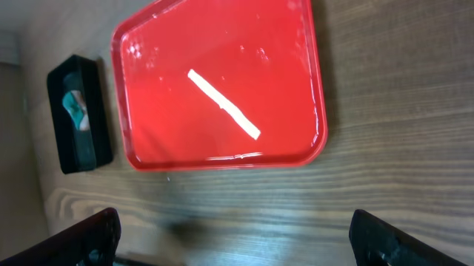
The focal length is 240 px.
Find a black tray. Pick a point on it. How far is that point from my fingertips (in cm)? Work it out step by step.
Where the fingertips would meet: pixel (234, 220), depth ≈ 9.5 cm
Black tray: pixel (84, 151), depth ≈ 61.5 cm
Ahead = object depth − fingertip depth = 61.5 − 9.5 = 52.0 cm
Right of the fingertips ≈ -38.7 cm
Down from the fingertips ≈ 1.4 cm
Straight-line distance = √(ahead² + right² + down²) = √(52.0² + (-38.7)² + 1.4²) = 64.8 cm
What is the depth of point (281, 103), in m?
0.325
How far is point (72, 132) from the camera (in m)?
0.645
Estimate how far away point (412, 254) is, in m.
0.063
